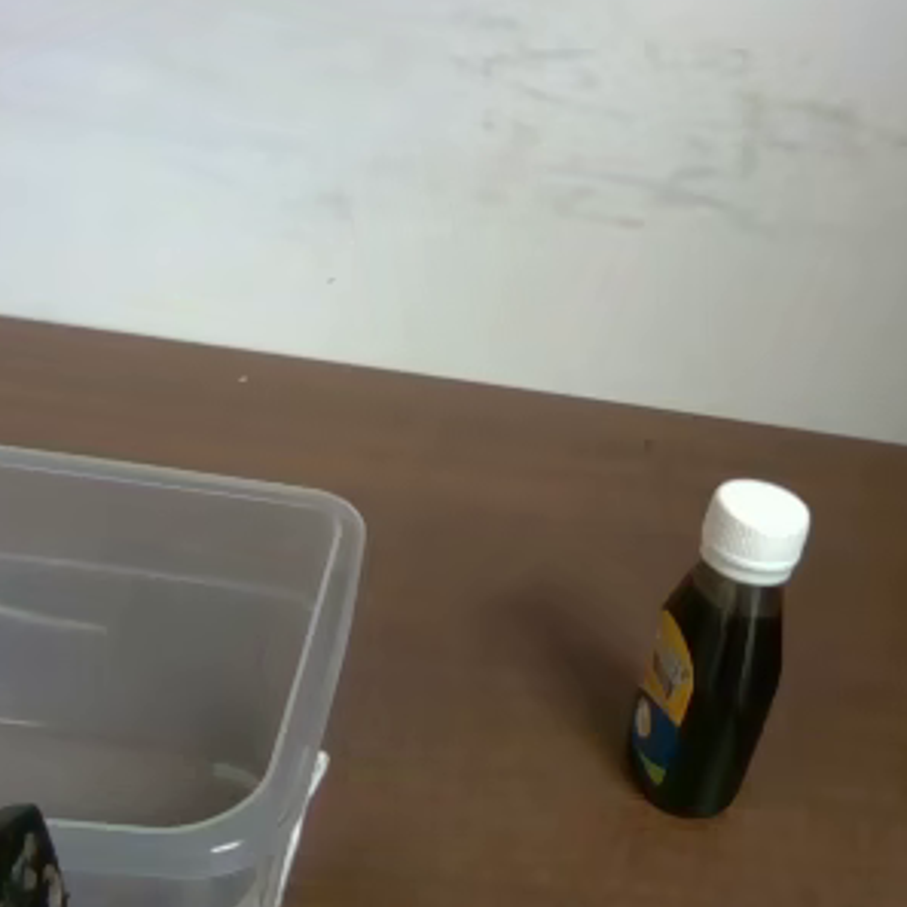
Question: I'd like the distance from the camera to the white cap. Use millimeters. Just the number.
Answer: 294

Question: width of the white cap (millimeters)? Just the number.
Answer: 29

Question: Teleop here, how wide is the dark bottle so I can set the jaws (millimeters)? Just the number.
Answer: 40

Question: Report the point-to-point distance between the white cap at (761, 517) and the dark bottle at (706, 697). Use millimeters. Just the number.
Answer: 62

